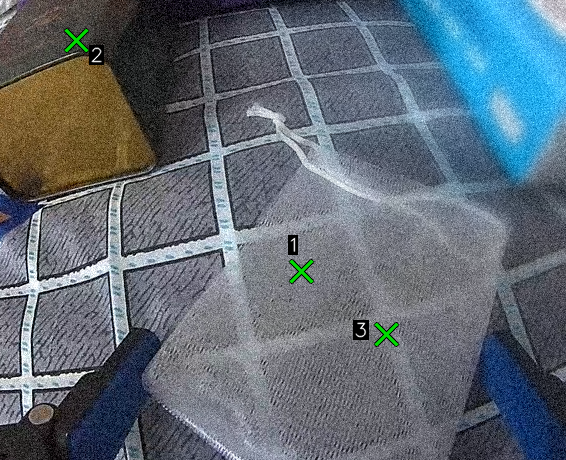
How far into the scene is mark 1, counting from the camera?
Around 0.122 m.
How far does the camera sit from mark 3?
Around 0.110 m.
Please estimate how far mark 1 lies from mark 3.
Around 0.034 m.
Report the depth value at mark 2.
Around 0.099 m.
